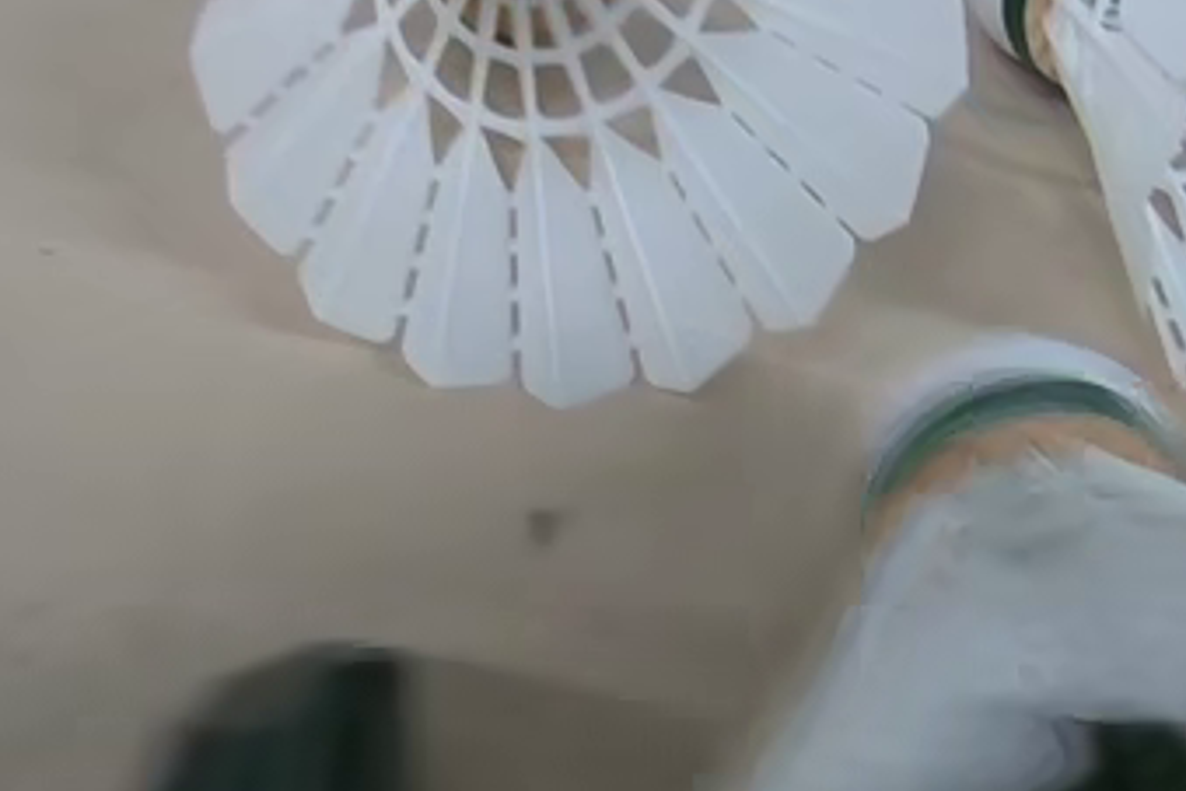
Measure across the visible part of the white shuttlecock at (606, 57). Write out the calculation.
Actual size ≈ 7.5 cm
Endpoints: (194, 57), (963, 57)
Size in the image = 963 - 194 = 769 px
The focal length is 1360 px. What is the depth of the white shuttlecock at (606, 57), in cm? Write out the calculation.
Depth = focal length × actual size / size in the image = 1360 × 7.5 / 769 = 13.3 cm
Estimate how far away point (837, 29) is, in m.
0.131
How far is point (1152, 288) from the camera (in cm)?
14.5
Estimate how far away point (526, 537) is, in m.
0.114
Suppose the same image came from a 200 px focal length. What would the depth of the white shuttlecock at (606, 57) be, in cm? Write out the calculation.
Depth = focal length × actual size / size in the image = 200 × 7.5 / 769 = 2.0 cm
